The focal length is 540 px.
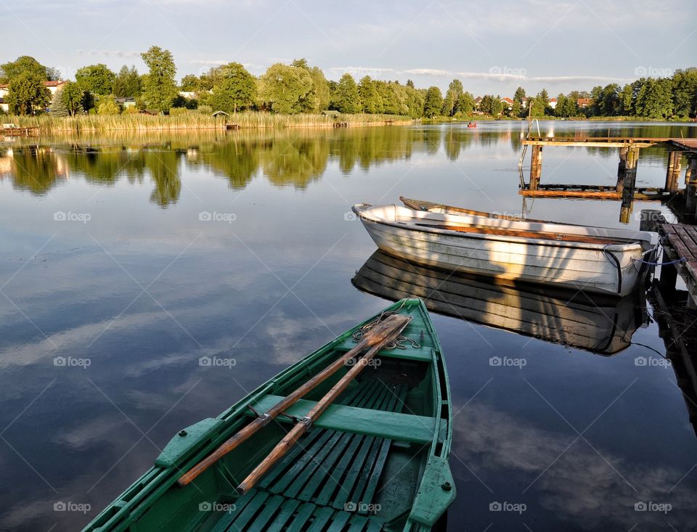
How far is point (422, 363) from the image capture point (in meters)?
7.59

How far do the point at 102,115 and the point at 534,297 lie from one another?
67639 millimetres

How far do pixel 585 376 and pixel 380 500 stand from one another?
5267 mm

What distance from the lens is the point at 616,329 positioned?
1080 cm

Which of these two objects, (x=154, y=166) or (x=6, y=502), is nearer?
(x=6, y=502)

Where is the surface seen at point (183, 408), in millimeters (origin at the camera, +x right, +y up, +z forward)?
(-2381, -2062, 7785)

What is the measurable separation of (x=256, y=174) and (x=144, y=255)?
17.1 m

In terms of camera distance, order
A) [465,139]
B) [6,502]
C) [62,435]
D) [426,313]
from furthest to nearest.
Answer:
[465,139]
[426,313]
[62,435]
[6,502]

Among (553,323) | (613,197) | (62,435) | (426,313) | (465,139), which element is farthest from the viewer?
(465,139)

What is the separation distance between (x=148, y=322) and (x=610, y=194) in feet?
72.8

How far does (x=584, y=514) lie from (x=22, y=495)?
6.13 metres

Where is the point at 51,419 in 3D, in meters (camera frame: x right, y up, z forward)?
(-4.14, -2.14, 7.52)

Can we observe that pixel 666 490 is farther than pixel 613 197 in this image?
No

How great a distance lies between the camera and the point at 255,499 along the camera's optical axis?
16.3 ft

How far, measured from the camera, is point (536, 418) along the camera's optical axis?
764cm

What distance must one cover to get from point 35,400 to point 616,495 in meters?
7.92

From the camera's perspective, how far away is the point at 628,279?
1184 cm

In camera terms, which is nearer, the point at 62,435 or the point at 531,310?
the point at 62,435

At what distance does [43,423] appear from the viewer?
741 centimetres

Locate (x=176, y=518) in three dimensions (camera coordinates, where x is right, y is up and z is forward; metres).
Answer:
(-1.44, -2.12, 4.53)

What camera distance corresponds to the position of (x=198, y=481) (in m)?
4.77

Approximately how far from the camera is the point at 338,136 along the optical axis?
6366 centimetres

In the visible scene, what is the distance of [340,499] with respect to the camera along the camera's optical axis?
16.5 ft
